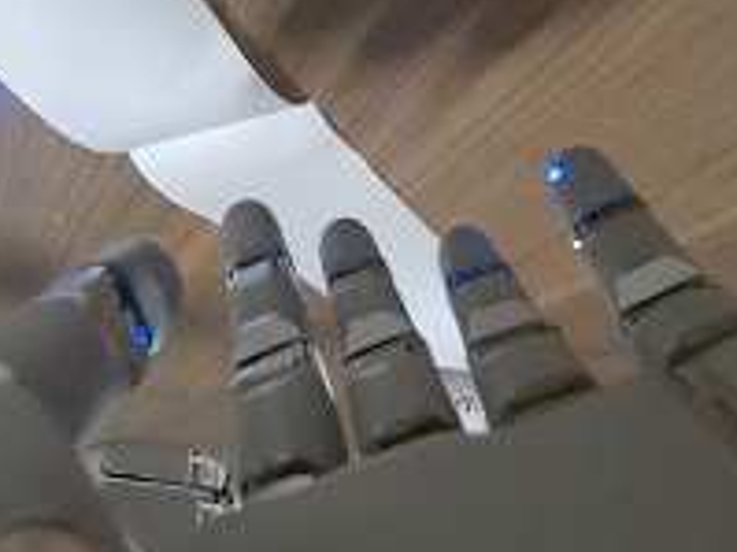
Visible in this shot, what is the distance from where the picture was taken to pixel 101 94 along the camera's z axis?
0.273 metres

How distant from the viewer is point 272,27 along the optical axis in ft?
0.796

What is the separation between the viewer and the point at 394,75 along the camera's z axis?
0.873 ft

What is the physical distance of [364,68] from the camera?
264 millimetres

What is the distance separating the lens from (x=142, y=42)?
0.248 metres

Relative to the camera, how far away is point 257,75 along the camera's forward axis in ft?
0.866

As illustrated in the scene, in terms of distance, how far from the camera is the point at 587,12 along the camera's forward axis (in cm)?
24.0

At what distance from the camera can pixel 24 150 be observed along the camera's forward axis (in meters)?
0.311

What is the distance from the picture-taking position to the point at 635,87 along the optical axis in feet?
0.899
